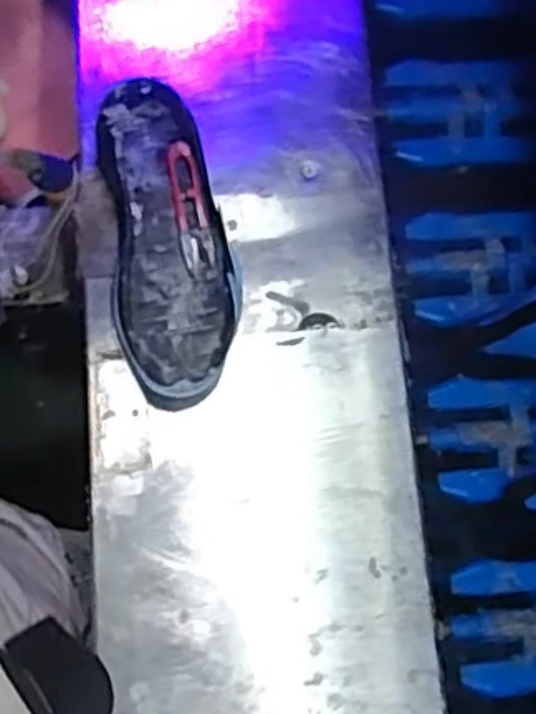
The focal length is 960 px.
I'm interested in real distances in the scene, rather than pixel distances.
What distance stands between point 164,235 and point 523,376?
1.011ft

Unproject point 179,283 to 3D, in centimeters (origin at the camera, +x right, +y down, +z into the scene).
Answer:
(-6.7, -5.5, 71.8)

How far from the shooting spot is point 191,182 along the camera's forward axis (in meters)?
0.731

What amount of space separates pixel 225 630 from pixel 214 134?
0.380m

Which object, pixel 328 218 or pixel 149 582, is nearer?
pixel 149 582

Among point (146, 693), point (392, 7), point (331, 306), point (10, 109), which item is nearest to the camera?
point (146, 693)

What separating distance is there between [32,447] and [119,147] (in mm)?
946

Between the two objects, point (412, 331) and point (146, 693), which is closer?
point (146, 693)

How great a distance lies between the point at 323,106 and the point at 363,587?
382 millimetres

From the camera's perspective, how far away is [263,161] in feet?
2.513

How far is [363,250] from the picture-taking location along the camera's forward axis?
2.485 ft

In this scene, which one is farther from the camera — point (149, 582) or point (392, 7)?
point (392, 7)

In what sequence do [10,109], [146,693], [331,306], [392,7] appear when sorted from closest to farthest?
1. [146,693]
2. [331,306]
3. [392,7]
4. [10,109]

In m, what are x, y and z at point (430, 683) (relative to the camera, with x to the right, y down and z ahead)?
(0.112, 0.226, 0.673)

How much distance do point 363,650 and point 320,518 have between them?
9.5 centimetres

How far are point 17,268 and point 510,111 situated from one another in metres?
0.441

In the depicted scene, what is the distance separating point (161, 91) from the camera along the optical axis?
72.8 cm

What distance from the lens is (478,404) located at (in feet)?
2.540

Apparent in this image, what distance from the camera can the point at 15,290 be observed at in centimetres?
77.4

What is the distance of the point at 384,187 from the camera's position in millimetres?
789

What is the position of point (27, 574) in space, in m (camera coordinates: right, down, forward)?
(-0.179, 0.162, 0.707)

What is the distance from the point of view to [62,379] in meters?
1.554

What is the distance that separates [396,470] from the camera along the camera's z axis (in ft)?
2.332
